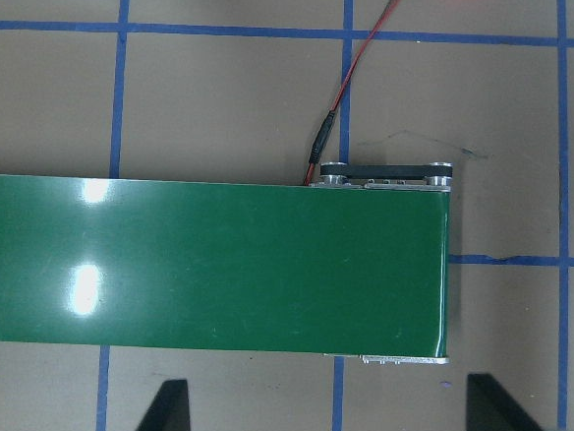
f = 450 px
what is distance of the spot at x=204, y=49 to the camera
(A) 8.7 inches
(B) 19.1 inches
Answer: (B) 19.1 inches
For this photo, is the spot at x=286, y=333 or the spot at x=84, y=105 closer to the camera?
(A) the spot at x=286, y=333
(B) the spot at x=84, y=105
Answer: (A) the spot at x=286, y=333
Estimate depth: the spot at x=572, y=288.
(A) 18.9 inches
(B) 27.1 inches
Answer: (A) 18.9 inches
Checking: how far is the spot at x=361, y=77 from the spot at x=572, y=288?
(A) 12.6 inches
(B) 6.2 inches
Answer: (A) 12.6 inches
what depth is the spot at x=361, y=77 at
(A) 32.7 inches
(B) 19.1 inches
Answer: (B) 19.1 inches
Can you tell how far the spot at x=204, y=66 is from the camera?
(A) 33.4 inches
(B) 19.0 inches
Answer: (B) 19.0 inches
